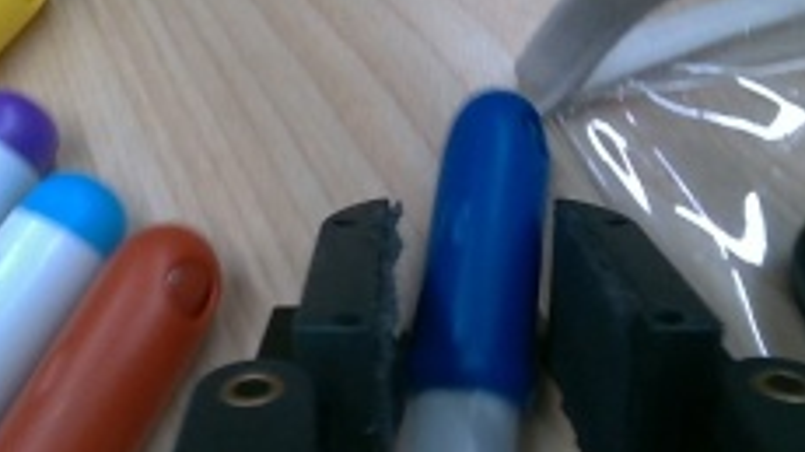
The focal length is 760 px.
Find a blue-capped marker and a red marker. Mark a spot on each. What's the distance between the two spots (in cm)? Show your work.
Blue-capped marker: pixel (477, 296), depth: about 8.9 cm
Red marker: pixel (61, 450), depth: about 9.0 cm
Offset in the image plane: about 5.3 cm
Depth offset = 9.0 - 8.9 = 0.1 cm
Straight-line distance = sqrt(offset in the image plane^2 + depth offset^2) = sqrt(5.3^2 + 0.1^2) = 5.3 cm
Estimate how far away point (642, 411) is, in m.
0.071
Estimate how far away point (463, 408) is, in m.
0.082
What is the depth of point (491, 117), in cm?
10.1
